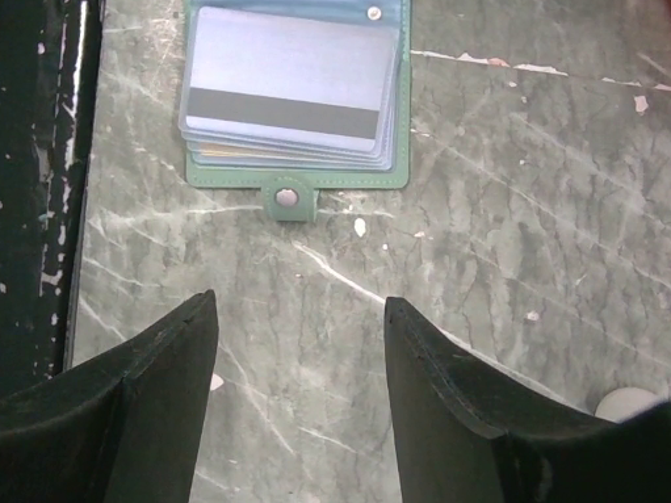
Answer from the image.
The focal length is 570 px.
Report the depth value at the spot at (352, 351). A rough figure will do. Estimated at 11in.
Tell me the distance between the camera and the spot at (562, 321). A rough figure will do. Close to 11in.
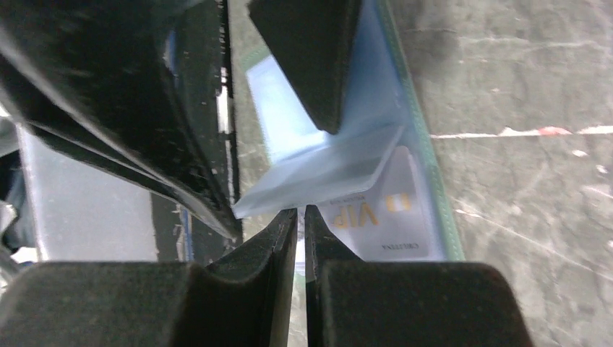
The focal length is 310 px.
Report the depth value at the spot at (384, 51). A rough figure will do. Estimated at 6in.
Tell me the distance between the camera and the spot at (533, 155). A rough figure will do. Close to 5in.
